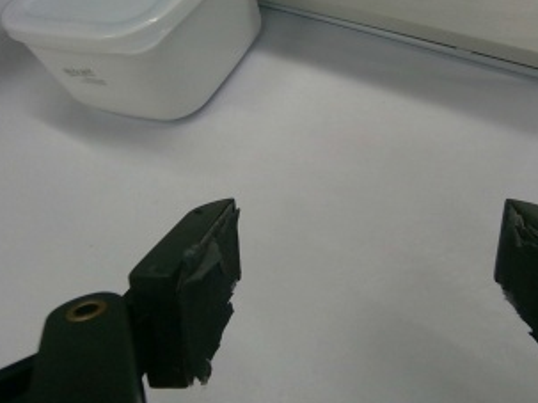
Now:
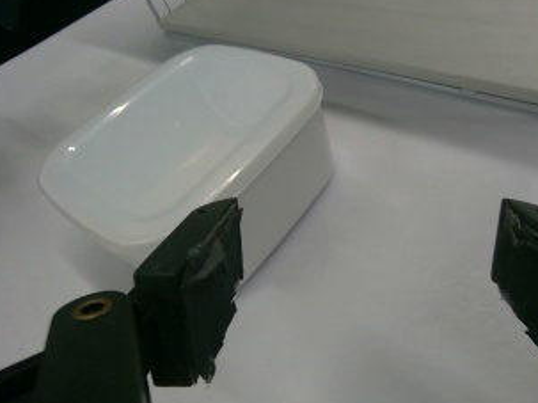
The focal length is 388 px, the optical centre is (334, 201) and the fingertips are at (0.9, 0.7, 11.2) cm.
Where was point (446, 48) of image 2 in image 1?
[440, 4]
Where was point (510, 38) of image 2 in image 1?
out of view
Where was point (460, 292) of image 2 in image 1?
[453, 259]
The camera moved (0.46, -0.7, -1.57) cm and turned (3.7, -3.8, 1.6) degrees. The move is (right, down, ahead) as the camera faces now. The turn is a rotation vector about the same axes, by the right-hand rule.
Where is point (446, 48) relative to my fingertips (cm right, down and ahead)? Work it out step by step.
In image 1: (440, 4)
Lens distortion: small
Corrected for the turn = (440, 4) rotated by (-3.7, 3.8, -1.6) degrees = (459, 28)
Shift in y = 28 − 48 = -20 px
Pixels from centre = 28 − 201 = -173 px
Depth = (focal length × move down − pixels from centre × move ahead) ÷ shift = (388 × (-0.7) − (-173) × (-1.57)) ÷ (-20) = (-271.6 − 271.61) ÷ (-20) = -543.21 ÷ (-20) = 27.2 cm
Right of the camera = (x − centre x) × depth ÷ focal length = (446 − 334) × 27.2 ÷ 388 = 7.9 cm
Down from the camera = (y − centre y) × depth ÷ focal length = (48 − 201) × 27.2 ÷ 388 = -10.7 cm
Offset = (right, down, depth) − fingertips = (7.9, -10.7, 27.2) − (0.9, 0.7, 11.2) = (7.0, -11.4, 16.0) cm
Between the fingers? no
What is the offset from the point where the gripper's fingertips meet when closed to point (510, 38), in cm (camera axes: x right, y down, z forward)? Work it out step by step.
In image 1: out of view, so can't triangulate
Depth ≈ 25.8 cm
Right of the camera ≈ 11.8 cm
Down from the camera ≈ -11.0 cm
Offset = (right, down, depth) − fingertips = (11.8, -11.0, 25.8) − (0.9, 0.7, 11.2) = (10.9, -11.7, 14.6) cm
Between the fingers? no
